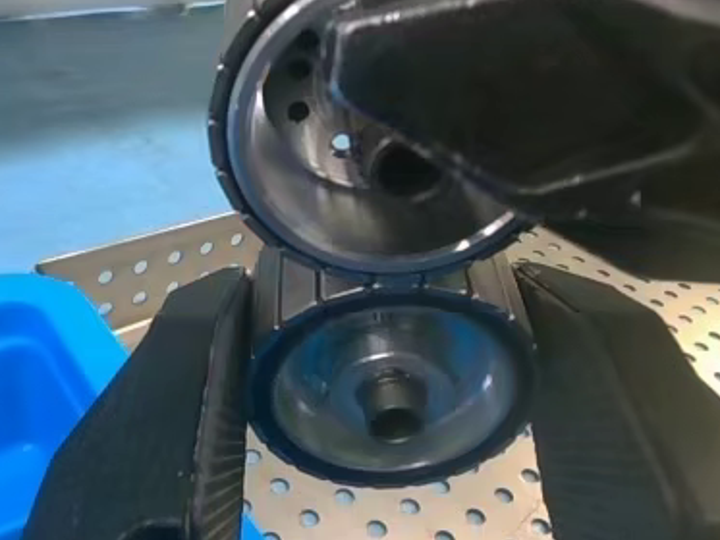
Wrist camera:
<question>From the metal roller @ (390, 394), how far is the spot at (404, 172) (inches)? Leave out the unit.</question>
<answer>1.0</answer>
<question>Is the spot at (136, 16) nearer than 40 inches to the camera or not? True or false?</question>
<answer>True.</answer>
<question>What's the range from the camera to the metal roller @ (390, 394) (inches)? Leave out the unit.</question>
<answer>3.3</answer>
<question>Can you tell how far the spot at (103, 469) is from the camera (inches)? Leave out the unit.</question>
<answer>2.4</answer>
<question>Guess how far the spot at (257, 201) is from the lens. I need it in inches. Leave out the unit.</question>
<answer>3.0</answer>
<question>How much is the distance from the spot at (139, 357) to the spot at (136, 16) (inches)? Leave out the unit.</question>
<answer>25.7</answer>
<question>Would the spot at (385, 481) be more than 7 inches from the camera in this shot? True or false?</question>
<answer>False.</answer>
